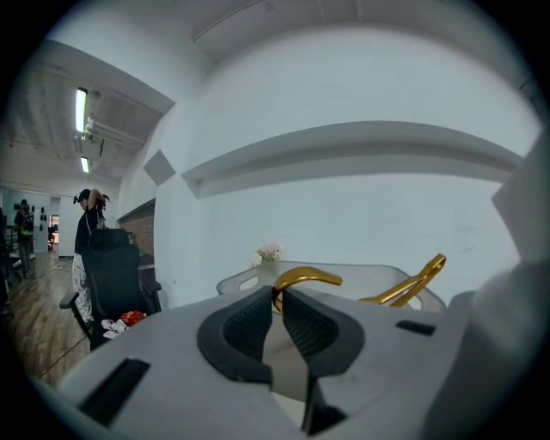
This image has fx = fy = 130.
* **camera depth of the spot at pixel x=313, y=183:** 55.6 centimetres
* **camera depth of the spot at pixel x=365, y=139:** 44.0 centimetres
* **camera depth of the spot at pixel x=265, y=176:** 65.4 centimetres
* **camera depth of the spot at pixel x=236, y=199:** 72.0 centimetres
